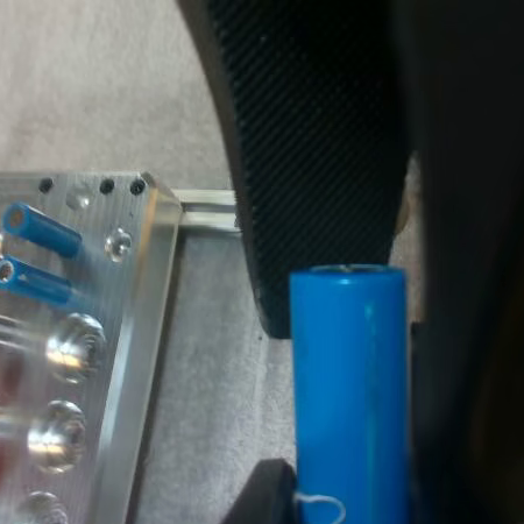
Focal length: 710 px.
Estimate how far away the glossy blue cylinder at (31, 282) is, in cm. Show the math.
Real size ≈ 1.7 cm
Opposite edges: (27, 296), (36, 268)
Size in the image = √((36 - 27)² + (296 - 268)²) = 29 px
Distance = focal length · real size / size in the image = 710 · 1.7 / 29 = 41.6 cm
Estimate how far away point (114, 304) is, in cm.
42.2
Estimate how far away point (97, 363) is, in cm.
41.7
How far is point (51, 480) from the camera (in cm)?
40.9
